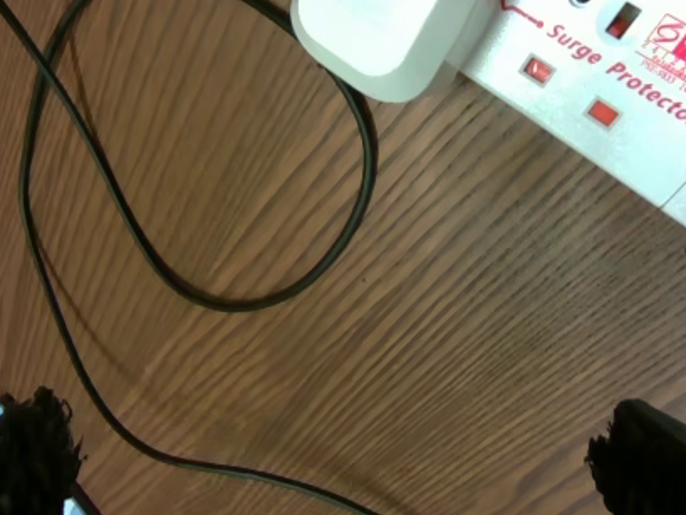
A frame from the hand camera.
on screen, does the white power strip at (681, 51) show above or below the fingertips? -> above
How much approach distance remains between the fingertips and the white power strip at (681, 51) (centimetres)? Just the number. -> 7.4
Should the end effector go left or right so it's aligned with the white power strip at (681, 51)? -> right
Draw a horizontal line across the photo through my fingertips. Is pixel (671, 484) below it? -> yes
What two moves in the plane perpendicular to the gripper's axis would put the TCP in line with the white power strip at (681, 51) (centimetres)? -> right: 8.6; up: 5.4
